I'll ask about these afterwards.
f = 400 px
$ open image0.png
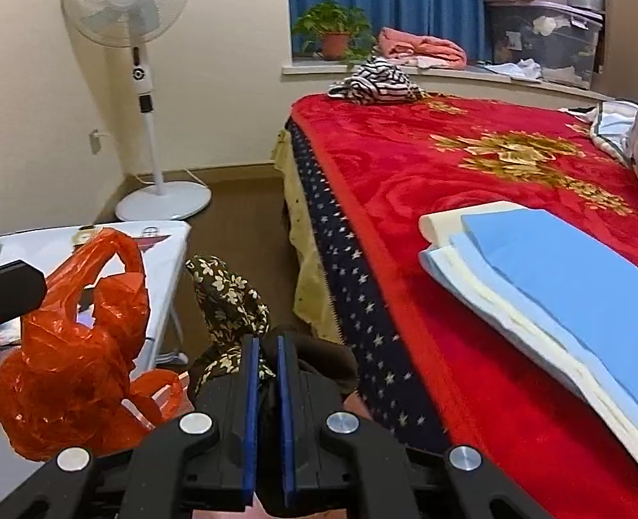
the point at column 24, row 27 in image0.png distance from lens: 28.1 inches
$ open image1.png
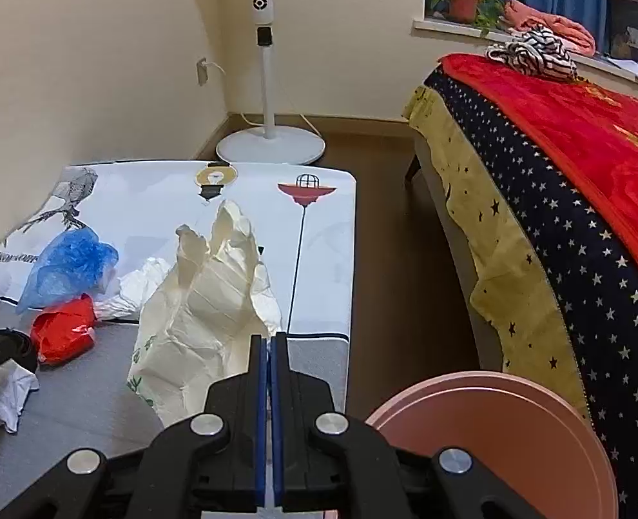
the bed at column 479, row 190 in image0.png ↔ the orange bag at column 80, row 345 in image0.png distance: 19.4 inches
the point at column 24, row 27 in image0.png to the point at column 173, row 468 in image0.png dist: 47.4 inches
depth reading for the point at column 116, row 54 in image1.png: 26.4 inches
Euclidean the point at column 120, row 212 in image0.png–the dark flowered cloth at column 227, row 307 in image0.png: 57.8 inches
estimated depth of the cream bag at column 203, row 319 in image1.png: 5.9 inches
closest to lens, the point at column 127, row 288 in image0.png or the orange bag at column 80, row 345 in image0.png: The orange bag at column 80, row 345 in image0.png
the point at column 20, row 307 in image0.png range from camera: 4.5 inches
